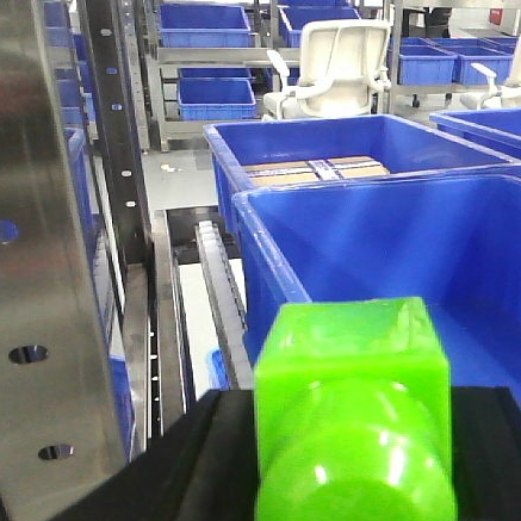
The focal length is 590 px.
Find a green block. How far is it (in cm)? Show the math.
Location: (354, 390)
Edge pixels: (259, 440), (450, 433)
Size in the image = √((450 − 259)² + (440 − 433)²) = 191 px
Real size ≈ 3.1 cm
Distance from the camera = focal length × real size ÷ size in the image = 590 × 3.1 ÷ 191 = 9.6 cm
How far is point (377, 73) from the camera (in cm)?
265.3
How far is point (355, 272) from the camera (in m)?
0.657
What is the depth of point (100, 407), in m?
0.230
